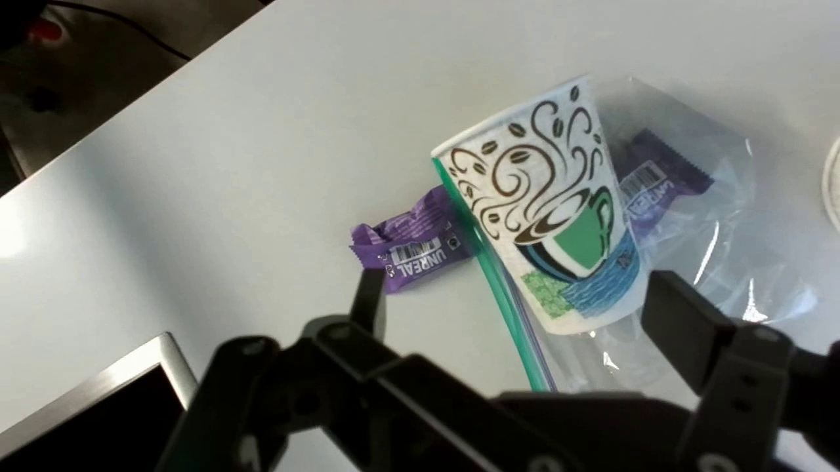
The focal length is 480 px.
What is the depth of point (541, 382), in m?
0.294
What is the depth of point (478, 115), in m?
0.299
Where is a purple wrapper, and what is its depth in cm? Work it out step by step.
Location: (412, 244)
Edges: (363, 266), (456, 220)
Size in the image = √((456 − 363)² + (266 − 220)²) = 104 px
Actual size ≈ 6.6 cm
Distance from the camera = focal length × actual size / size in the image = 480 × 6.6 / 104 = 30.5 cm
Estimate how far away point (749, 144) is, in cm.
27.4
